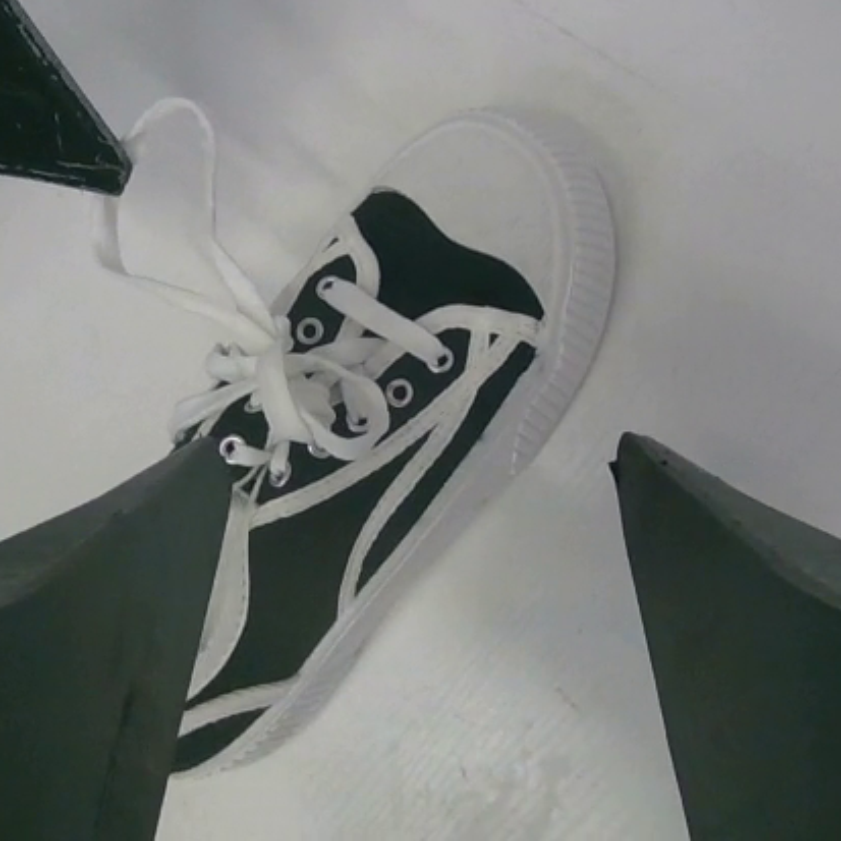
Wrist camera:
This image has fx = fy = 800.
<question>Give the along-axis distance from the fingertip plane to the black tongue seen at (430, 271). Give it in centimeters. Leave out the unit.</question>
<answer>9.9</answer>
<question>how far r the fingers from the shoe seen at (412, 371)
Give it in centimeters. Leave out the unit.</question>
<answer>9.2</answer>
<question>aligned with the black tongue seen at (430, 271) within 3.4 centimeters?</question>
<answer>no</answer>
